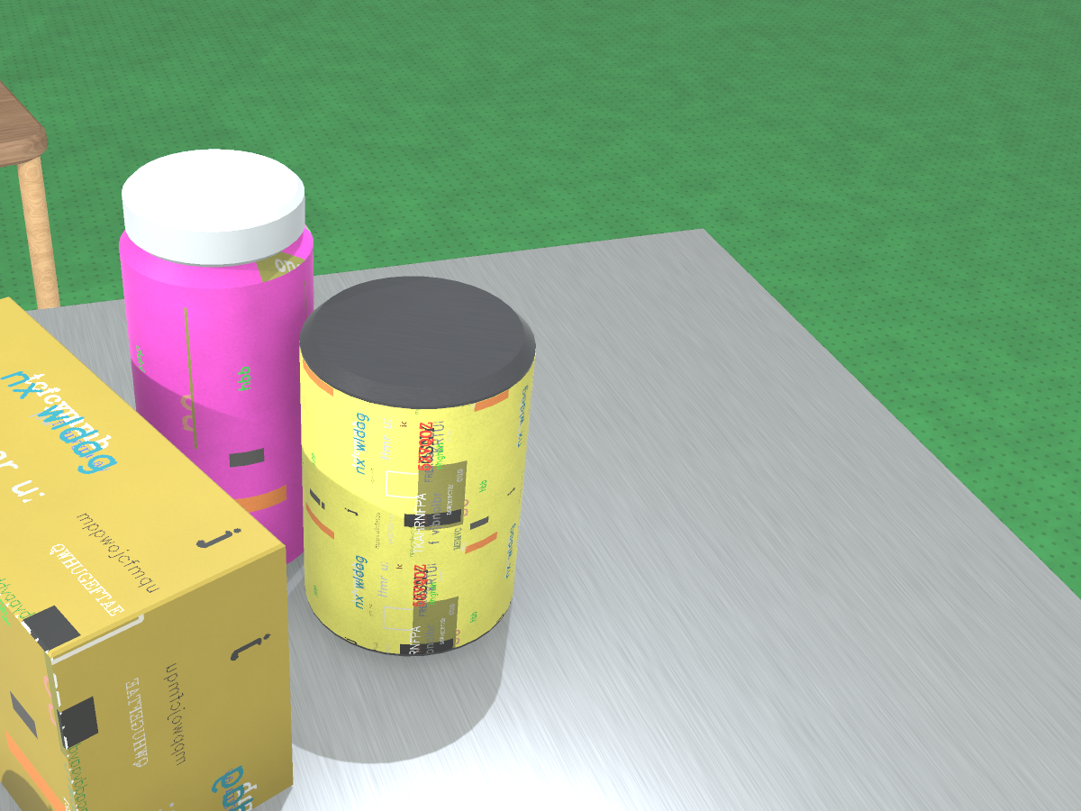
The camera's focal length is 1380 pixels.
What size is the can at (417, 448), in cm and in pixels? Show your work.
Physical span: about 12.6 cm
Endpoints: (417, 277), (417, 655)
Span in pixels = 655 - 277 = 378 px
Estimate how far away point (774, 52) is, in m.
3.434
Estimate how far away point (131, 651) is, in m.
0.342
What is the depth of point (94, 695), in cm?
34.0
